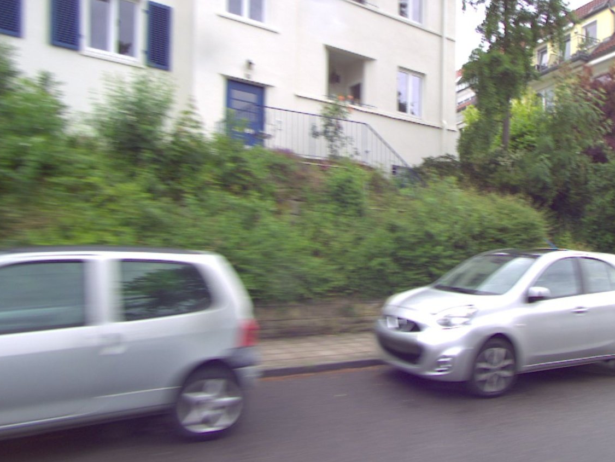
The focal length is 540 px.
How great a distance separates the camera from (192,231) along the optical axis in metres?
7.89

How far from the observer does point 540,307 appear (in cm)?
570

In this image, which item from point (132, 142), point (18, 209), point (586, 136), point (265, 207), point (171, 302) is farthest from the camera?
point (586, 136)

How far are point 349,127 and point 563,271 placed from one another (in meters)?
10.1

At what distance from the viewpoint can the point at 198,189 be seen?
946 cm

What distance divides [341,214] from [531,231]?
4.12 m

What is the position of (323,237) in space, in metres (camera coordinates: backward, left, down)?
(-9.34, -0.29, 0.11)

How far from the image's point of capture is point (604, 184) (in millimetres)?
13171

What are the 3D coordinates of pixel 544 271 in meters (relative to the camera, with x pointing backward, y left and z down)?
(-7.56, -3.47, 0.56)

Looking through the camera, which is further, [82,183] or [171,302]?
[82,183]

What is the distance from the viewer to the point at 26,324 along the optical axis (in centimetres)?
373

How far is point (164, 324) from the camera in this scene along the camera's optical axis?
4.09 m

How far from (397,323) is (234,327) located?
204 centimetres

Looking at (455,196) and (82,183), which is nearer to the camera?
(82,183)

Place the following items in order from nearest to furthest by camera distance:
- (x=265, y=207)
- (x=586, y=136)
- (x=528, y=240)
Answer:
(x=265, y=207), (x=528, y=240), (x=586, y=136)

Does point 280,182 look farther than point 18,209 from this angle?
Yes

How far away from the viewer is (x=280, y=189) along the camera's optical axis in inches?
408

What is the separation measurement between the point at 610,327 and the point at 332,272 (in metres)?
4.22

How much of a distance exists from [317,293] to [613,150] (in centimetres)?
962

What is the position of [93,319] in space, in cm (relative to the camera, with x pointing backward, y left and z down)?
(-390, 147, 60)

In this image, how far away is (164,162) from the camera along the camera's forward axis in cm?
956

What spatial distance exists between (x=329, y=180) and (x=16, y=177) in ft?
15.9

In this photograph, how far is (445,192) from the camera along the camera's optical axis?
1079cm
